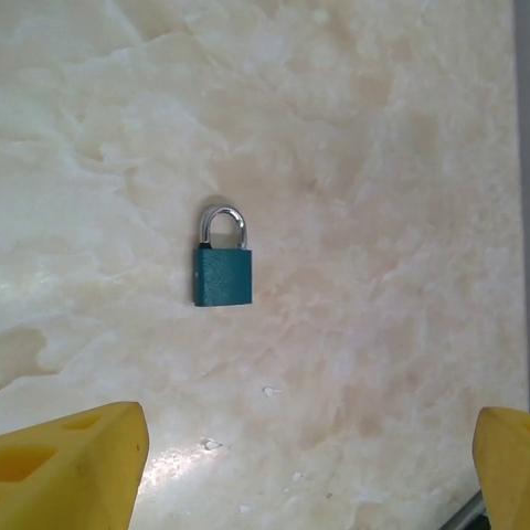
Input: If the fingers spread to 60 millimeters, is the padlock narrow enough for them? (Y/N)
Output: Y
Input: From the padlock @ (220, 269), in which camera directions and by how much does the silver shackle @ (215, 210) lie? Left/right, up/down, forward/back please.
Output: left 4 millimeters, up 37 millimeters and forward 7 millimeters
